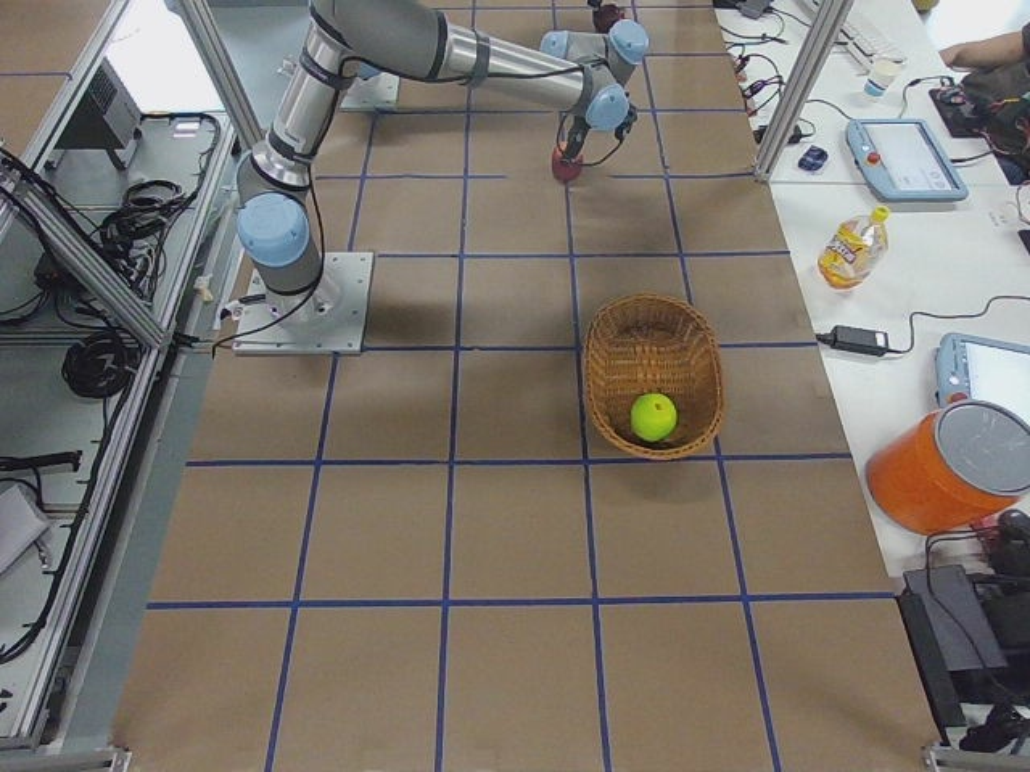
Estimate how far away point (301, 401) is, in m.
1.124
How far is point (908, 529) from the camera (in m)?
1.065
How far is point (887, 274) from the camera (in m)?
1.360
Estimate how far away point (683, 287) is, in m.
1.252
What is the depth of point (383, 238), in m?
1.319
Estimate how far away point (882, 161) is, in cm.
149.6
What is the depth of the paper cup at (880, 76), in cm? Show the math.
Physical span: about 10.6 cm
Edges: (871, 93), (888, 59)
Apparent span = sqrt((888 - 871)^2 + (93 - 59)^2) = 38 px
Focal length: about 590 px
Distance = focal length * physical span / apparent span = 590 * 10.6 / 38 = 164.6 cm
